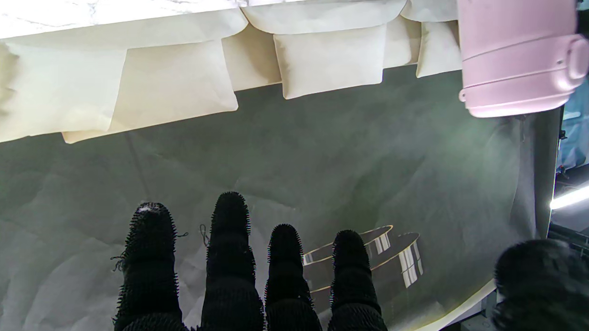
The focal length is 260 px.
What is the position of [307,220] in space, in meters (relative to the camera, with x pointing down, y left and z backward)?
(0.155, -0.034, -0.728)

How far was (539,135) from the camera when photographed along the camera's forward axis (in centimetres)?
111.8

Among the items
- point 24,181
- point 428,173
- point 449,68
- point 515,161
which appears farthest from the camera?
point 515,161

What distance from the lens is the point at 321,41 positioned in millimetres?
661

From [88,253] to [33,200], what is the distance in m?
0.14

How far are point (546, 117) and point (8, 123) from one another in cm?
165.1

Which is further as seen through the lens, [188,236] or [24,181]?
[188,236]

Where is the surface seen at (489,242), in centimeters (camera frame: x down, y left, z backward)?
(31.5, -79.6, -107.0)

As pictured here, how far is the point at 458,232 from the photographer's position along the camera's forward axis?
38.55 inches

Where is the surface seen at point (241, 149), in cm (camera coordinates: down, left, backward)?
(-3.7, 12.4, -61.0)

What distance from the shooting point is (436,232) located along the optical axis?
36.54 inches

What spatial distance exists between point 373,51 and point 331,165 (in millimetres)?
327

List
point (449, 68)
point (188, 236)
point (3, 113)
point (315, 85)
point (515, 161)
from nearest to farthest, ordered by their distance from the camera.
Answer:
point (3, 113) < point (188, 236) < point (315, 85) < point (449, 68) < point (515, 161)

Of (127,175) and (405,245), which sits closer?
(127,175)

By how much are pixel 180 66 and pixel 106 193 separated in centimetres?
29.2

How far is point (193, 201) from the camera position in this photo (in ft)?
1.87

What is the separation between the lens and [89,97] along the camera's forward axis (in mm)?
457

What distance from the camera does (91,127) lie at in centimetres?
46.7

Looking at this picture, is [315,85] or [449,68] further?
[449,68]

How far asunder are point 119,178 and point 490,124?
3.850ft

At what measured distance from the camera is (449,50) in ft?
2.65

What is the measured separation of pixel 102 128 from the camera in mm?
477

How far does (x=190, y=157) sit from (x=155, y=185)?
0.09 m
